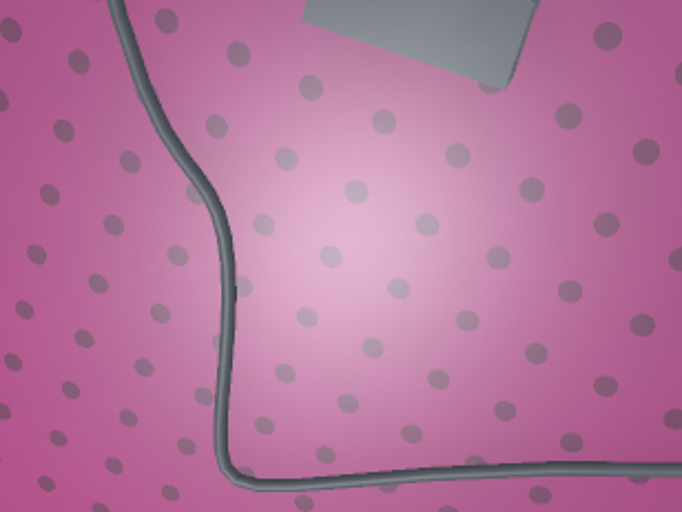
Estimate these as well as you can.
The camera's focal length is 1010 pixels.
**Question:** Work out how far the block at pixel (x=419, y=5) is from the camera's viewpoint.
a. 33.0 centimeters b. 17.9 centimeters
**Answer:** a.

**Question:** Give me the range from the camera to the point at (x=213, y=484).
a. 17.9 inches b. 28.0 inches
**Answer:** a.

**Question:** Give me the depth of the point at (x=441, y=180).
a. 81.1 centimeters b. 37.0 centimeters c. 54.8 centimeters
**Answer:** b.

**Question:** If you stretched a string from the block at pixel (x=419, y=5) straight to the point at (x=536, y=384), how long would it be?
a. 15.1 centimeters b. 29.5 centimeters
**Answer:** a.

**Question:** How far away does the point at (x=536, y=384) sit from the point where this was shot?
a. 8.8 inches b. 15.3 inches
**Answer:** b.

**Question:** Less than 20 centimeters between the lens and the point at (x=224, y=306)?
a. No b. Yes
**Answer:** a.

